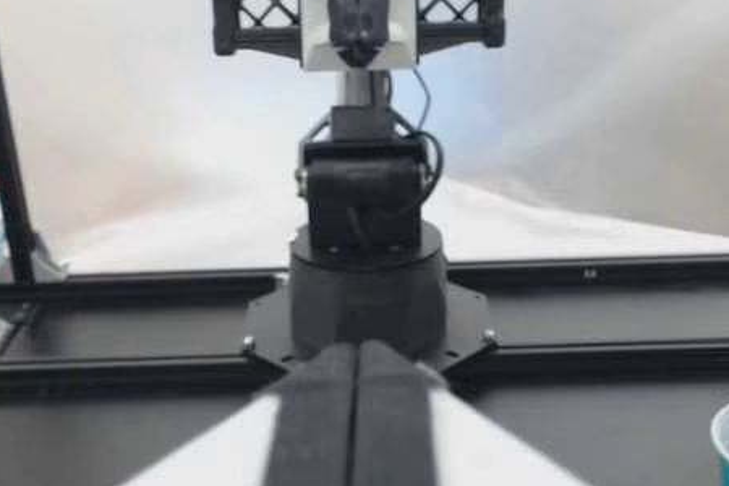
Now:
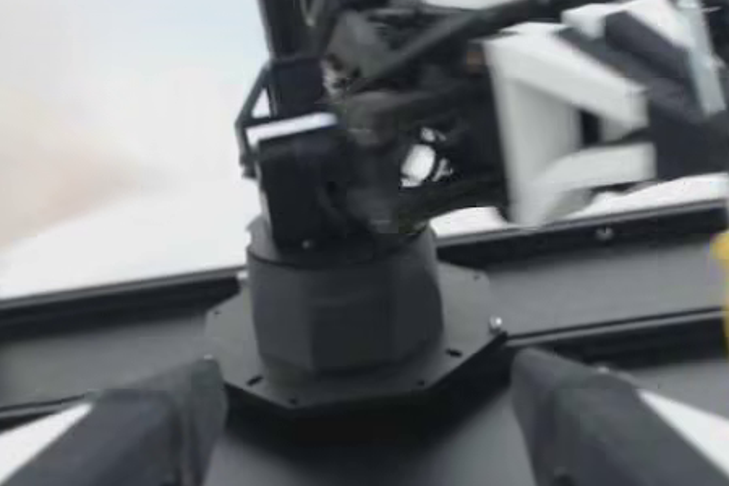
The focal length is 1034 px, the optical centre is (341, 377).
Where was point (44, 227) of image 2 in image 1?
[115, 217]
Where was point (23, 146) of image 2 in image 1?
[108, 147]
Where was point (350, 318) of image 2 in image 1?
[371, 315]
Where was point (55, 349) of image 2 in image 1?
[116, 320]
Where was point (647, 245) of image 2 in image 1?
[624, 287]
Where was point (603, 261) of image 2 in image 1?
[586, 296]
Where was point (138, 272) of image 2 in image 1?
[190, 264]
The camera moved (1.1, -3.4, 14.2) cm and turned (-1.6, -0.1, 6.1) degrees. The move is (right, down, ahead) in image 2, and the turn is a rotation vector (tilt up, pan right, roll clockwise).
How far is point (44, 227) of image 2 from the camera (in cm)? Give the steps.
Same point in image 1: (115, 217)
Lens distortion: small
Without the rotation = (115, 217) rotated by (1.6, 0.1, -6.1) degrees = (99, 212)
Parallax in x = 99 - 44 = 55 px
Pixels from centre = 99 - 341 = -242 px
Depth = (focal length * move right - pixels from centre * move ahead) / parallax = (1034 * 1.1 - (-242) * 14.2) / 55 = (1137.4 - (-3436.4)) / 55 = 4573.8 / 55 = 83.2 cm
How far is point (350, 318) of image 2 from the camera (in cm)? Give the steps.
Same point in image 1: (371, 315)
Lens distortion: small
Without the rotation = (371, 315) rotated by (1.6, 0.1, -6.1) degrees = (365, 283)
Parallax in y = 283 - 318 = -35 px
Pixels from centre = 283 - 377 = -94 px
Depth = (focal length * move down - pixels from centre * move ahead) / parallax = (1034 * (-3.4) - (-94) * 14.2) / (-35) = (-3515.6 - (-1334.8)) / (-35) = -2180.8 / (-35) = 62.3 cm
